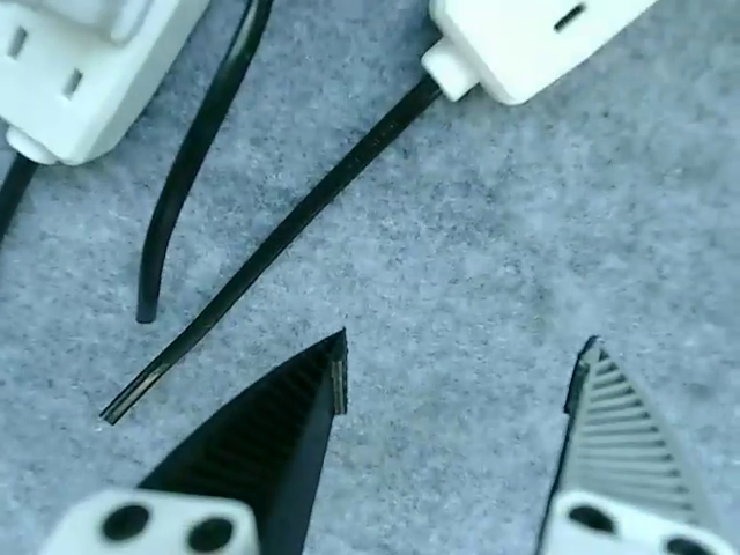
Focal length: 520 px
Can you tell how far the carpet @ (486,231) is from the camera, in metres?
about 0.136 metres
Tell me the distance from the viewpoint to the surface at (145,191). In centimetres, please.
about 13.3 centimetres
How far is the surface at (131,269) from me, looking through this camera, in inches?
about 5.6 inches
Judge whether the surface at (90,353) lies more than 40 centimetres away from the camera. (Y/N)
N
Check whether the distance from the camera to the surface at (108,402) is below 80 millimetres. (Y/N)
N
